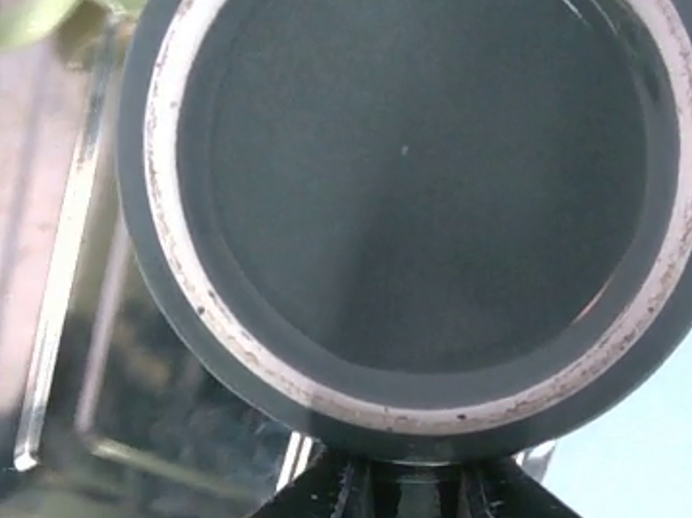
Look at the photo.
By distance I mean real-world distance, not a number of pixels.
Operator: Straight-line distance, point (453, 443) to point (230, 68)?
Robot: Somewhere around 5.8 cm.
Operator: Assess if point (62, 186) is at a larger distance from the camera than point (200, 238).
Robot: Yes.
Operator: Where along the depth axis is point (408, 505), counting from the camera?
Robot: Around 11.3 cm.
